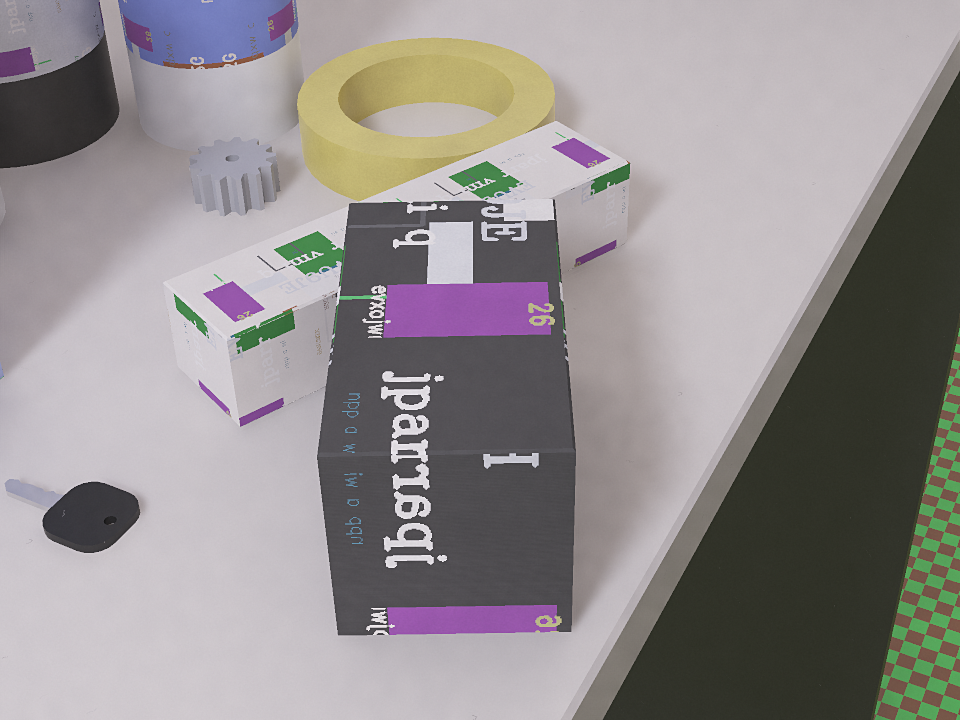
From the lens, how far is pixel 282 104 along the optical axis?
2.135ft

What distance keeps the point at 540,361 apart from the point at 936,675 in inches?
48.54

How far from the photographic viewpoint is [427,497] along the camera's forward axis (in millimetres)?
390

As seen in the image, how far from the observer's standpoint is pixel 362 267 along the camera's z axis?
1.471 ft

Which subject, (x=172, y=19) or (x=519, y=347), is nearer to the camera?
(x=519, y=347)

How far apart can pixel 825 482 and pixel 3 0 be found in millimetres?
754

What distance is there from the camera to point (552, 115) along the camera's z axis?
62.7cm

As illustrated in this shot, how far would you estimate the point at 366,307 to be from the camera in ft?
1.416

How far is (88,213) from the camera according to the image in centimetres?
60.9

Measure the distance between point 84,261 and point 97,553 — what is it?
0.546ft

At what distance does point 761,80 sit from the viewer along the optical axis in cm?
69.0

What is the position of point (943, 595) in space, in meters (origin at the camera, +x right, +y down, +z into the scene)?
(0.502, 0.255, 1.598)

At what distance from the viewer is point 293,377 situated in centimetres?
50.2

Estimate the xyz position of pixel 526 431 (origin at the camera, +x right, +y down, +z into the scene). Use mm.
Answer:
(12, 19, 386)

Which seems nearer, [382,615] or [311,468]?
[382,615]

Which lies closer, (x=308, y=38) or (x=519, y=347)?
(x=519, y=347)

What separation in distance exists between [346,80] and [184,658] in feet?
1.016
